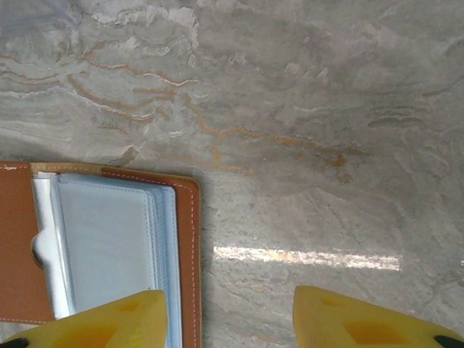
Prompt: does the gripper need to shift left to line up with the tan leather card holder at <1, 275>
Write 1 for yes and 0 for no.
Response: 1

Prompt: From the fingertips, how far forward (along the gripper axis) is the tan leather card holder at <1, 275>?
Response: 9 cm.

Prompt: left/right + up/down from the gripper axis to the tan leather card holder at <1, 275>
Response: Left by 14 cm; down by 7 cm.

